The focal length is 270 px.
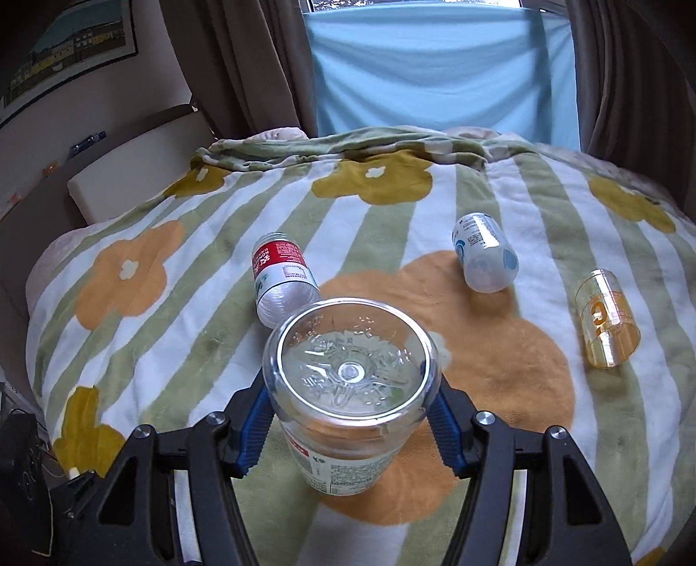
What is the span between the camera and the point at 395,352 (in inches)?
3.77

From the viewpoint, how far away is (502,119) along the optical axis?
2.362 feet

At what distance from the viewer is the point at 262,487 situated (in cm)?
15.9

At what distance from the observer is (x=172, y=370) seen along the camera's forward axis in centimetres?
25.6

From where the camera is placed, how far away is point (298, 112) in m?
0.844

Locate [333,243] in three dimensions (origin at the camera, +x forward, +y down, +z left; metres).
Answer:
(0.372, -0.076, 0.019)

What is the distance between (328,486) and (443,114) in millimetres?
1113

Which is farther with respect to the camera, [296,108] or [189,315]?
[296,108]

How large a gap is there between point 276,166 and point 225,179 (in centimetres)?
15.2

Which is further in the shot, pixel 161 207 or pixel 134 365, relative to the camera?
pixel 161 207

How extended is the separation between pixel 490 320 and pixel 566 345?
8.4cm

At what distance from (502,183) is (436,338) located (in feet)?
1.190

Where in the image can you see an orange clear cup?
(606, 318)

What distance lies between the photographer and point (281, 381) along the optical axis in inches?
3.20

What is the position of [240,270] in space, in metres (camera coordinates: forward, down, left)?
(0.373, -0.039, 0.158)

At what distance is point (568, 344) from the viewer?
7.21 inches

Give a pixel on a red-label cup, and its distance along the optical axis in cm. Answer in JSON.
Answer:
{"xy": [283, 279], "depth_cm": 24.2}

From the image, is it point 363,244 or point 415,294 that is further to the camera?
point 363,244

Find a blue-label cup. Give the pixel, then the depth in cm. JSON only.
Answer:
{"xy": [482, 253], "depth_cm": 23.2}

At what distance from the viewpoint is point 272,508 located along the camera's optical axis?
0.146m
